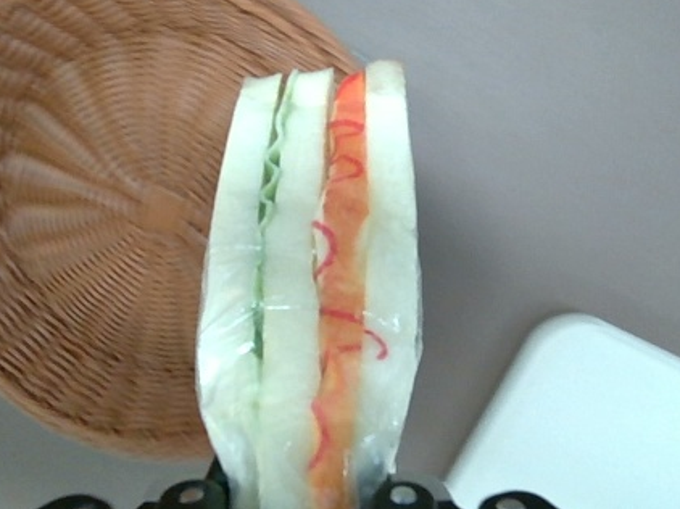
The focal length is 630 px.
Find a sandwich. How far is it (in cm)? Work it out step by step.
Pixel: (310, 316)
Opposite edges: (197, 341), (421, 341)
Span in pixels = 421 - 197 = 224 px
Real span ≈ 4.7 cm
Depth = focal length × real span / span in pixels = 630 × 4.7 / 224 = 13.2 cm
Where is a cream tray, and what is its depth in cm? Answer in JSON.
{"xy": [672, 461], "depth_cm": 41.9}
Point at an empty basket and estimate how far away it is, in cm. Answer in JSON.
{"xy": [44, 203], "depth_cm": 39.6}
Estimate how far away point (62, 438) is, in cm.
44.7
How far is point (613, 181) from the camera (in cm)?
38.2
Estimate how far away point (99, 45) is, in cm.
37.1
